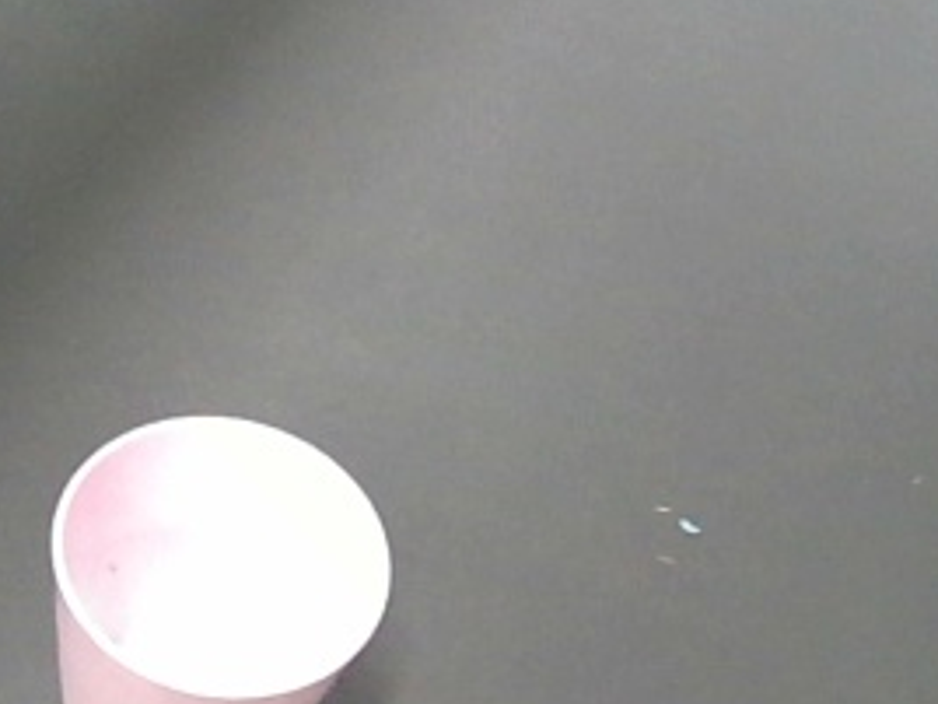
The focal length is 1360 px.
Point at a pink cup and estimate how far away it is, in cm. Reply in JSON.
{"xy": [222, 604], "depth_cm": 36.4}
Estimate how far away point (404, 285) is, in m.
0.506
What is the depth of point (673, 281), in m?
0.557
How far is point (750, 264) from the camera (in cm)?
58.1
